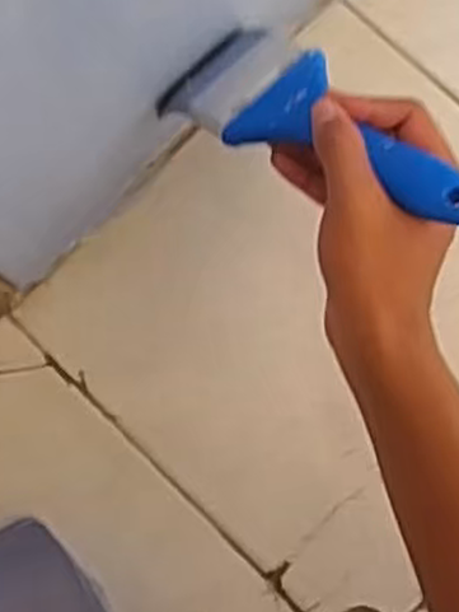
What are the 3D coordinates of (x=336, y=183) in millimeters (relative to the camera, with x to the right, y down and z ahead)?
(51, -59, 451)

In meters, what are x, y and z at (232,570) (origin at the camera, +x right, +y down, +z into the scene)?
(0.002, 0.153, 0.564)

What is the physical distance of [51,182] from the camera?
516 millimetres

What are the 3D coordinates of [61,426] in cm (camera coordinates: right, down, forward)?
(-10.0, 7.2, 58.6)

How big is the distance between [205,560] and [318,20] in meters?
0.35

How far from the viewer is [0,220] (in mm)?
504

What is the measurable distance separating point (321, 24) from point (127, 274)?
21.0 cm

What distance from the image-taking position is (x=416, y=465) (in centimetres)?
43.2

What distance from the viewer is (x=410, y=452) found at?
43.6 centimetres

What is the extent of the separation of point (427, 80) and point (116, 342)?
0.26 m

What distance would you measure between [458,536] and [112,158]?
0.29 m

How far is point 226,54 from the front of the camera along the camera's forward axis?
54.8cm

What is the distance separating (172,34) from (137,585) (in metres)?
0.31

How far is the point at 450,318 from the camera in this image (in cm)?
58.4

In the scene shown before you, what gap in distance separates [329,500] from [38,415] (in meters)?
0.18

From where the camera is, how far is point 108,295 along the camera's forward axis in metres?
0.60

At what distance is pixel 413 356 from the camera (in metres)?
0.43

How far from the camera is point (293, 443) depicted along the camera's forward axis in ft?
1.87
